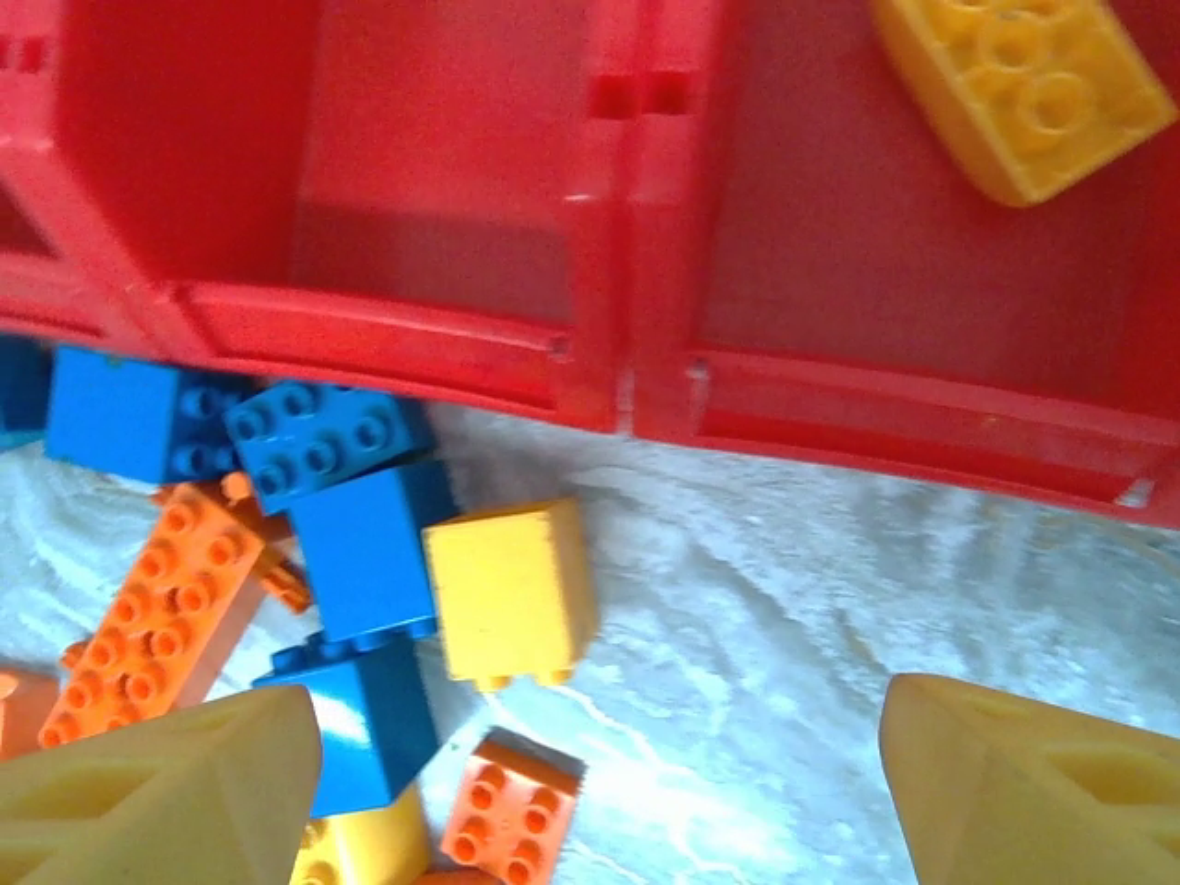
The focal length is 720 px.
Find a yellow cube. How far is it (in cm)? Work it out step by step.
Pixel: (507, 592)
Edges: (499, 511), (529, 678)
Apparent span = √((529 − 499)² + (678 − 511)²) = 170 px
Actual span ≈ 4.1 cm
Distance = focal length × actual span / apparent span = 720 × 4.1 / 170 = 17.4 cm
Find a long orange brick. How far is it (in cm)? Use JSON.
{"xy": [157, 620], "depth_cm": 20.7}
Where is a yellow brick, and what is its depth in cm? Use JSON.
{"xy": [1024, 83], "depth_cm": 15.3}
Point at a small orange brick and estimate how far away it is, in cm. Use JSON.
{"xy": [502, 802], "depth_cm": 19.8}
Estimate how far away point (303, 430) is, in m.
0.193
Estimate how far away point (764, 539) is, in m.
0.191
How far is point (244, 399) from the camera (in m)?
0.203
